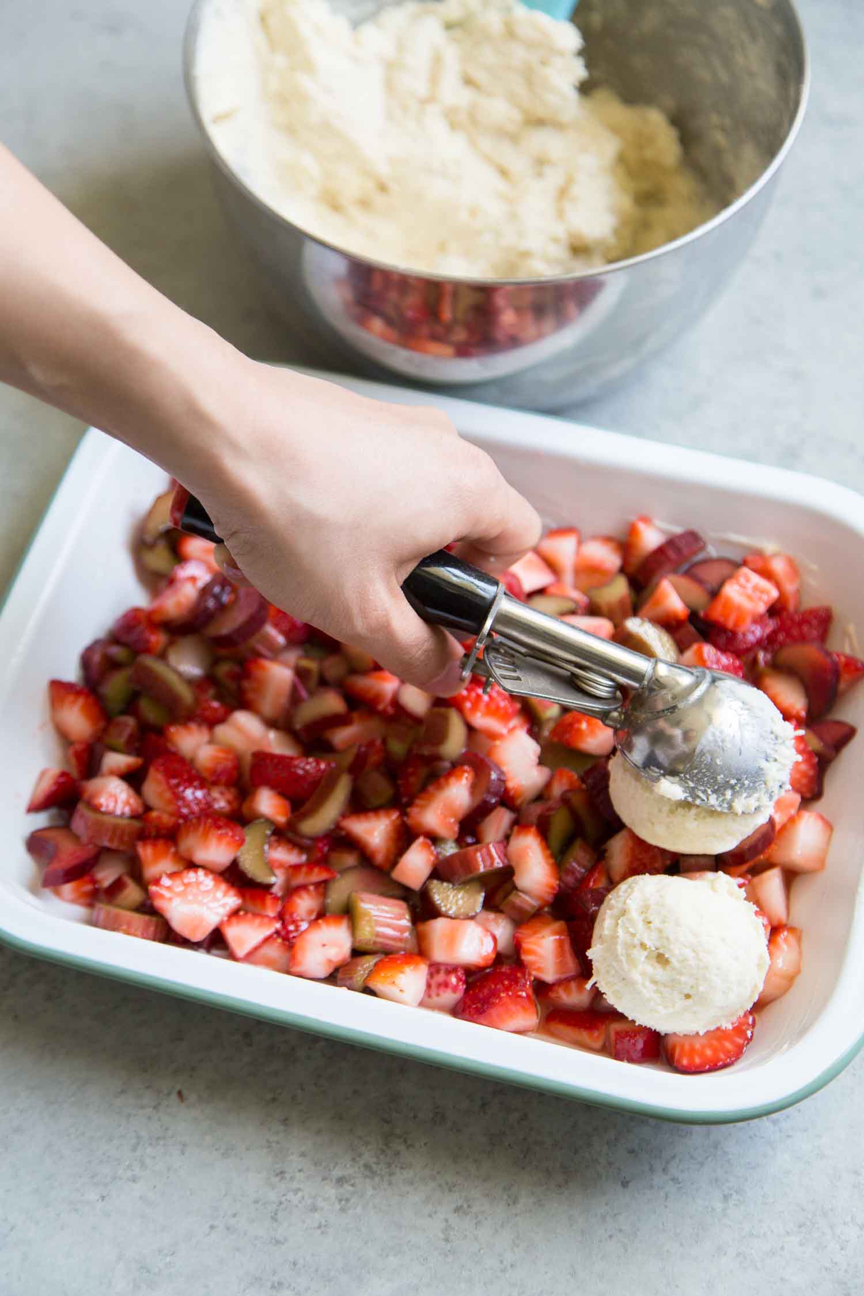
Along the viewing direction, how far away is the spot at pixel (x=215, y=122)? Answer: 60.1 cm
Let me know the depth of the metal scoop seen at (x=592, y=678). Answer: 52.1 cm
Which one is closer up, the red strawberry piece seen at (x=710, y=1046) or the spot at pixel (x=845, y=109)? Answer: the red strawberry piece seen at (x=710, y=1046)
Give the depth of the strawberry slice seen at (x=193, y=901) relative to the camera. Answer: 55.9 cm
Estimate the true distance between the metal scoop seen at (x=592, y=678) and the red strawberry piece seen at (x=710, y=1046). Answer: 12.5 cm
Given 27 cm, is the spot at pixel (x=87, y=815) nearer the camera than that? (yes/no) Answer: no
